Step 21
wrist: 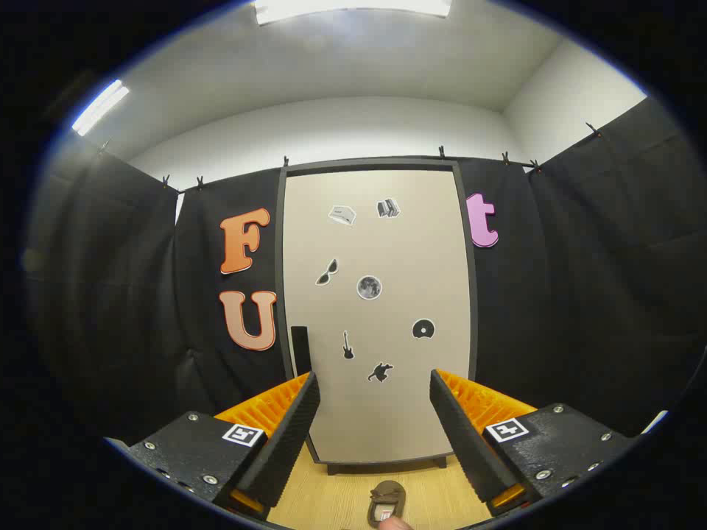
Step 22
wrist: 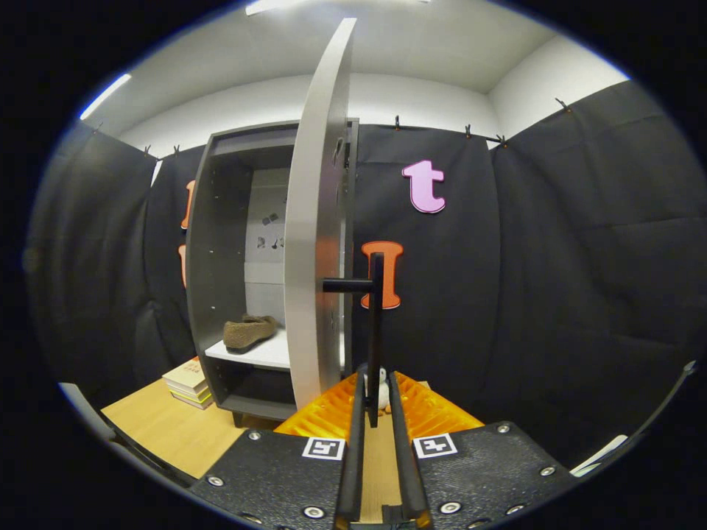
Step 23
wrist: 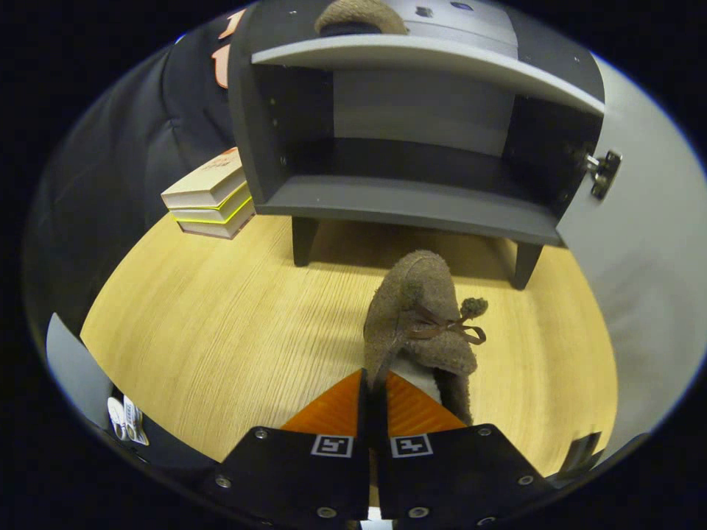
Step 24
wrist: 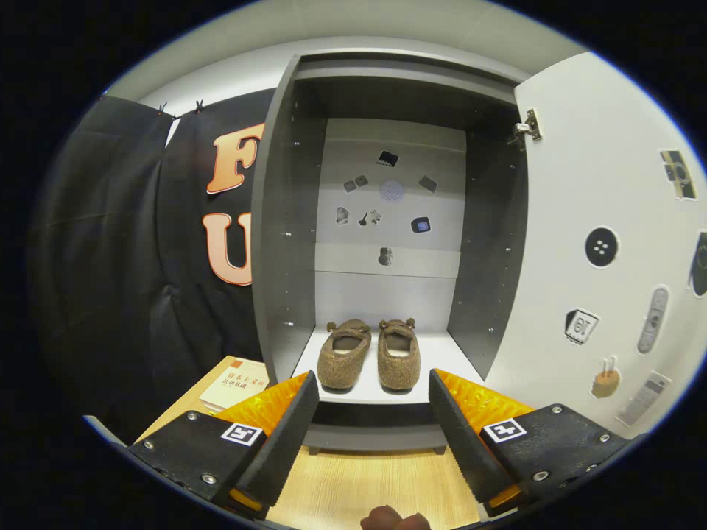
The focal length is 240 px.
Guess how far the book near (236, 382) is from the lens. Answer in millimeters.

505

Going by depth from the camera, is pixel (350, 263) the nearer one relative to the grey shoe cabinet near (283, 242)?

No

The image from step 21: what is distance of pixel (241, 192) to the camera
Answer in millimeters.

1073

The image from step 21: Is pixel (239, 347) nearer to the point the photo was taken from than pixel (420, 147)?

Yes

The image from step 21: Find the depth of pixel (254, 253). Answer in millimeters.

994

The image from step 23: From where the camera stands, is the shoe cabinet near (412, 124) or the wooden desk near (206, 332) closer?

wooden desk

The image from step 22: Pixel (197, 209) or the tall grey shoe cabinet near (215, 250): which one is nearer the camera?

pixel (197, 209)

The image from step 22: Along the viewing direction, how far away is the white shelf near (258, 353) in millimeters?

486

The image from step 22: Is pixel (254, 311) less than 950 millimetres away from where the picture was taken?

Yes

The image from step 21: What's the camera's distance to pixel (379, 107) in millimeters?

1291

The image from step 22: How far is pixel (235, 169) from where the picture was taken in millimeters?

581

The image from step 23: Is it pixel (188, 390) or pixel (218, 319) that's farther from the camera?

pixel (218, 319)

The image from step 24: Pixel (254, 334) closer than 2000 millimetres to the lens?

Yes

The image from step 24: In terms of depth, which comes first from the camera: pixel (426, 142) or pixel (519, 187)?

pixel (519, 187)

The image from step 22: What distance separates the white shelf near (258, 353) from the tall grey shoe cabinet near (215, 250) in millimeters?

307

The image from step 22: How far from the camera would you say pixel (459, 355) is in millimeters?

924

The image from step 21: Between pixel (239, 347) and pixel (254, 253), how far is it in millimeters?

480

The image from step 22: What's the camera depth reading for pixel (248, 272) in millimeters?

688

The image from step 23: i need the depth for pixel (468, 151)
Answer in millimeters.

319

